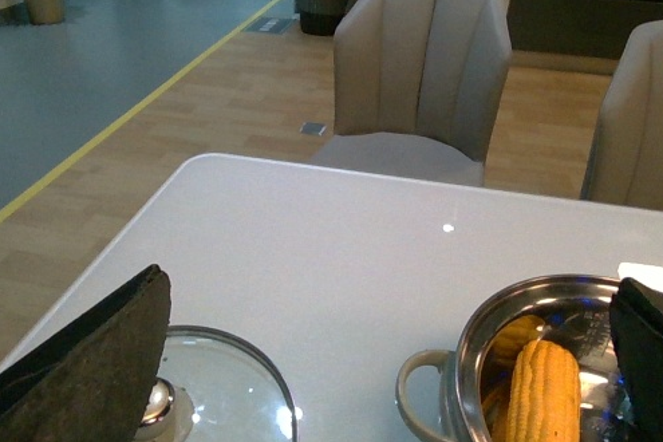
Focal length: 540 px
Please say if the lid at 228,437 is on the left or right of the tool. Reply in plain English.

To grasp the lid at 228,437, the jaws have to slide left.

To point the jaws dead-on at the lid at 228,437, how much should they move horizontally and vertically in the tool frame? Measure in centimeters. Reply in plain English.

In the tool frame, pointing the fingers straight at the lid at 228,437 calls for a shift of 10.0 centimeters left and 33.7 centimeters down.

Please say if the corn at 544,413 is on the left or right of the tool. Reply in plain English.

To grasp the corn at 544,413, the jaws have to slide right.

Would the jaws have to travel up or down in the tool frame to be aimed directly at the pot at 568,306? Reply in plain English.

For pointing at the pot at 568,306, the required vertical shift in the end effector's frame is down.

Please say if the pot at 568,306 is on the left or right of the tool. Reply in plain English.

To grasp the pot at 568,306, the jaws have to slide right.

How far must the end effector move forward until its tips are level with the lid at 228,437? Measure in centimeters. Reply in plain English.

The lid at 228,437 lies ahead of the gripper tips, along the gripper axis, by 19.6 centimeters.

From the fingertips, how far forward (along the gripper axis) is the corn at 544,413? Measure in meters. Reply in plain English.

The remaining forward travel before the fingers are even with the corn at 544,413 is 0.150 meters.

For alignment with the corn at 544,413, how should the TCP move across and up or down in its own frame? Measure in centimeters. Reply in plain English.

To center the corn at 544,413 on the tool axis, the gripper moves 12.8 centimeters right and 24.3 centimeters down.

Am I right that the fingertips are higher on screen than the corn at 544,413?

Yes.

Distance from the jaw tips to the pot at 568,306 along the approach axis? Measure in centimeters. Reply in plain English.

Counting only the direction the gripper points, the pot at 568,306 is ahead of the jaw tips by 23.1 centimeters.

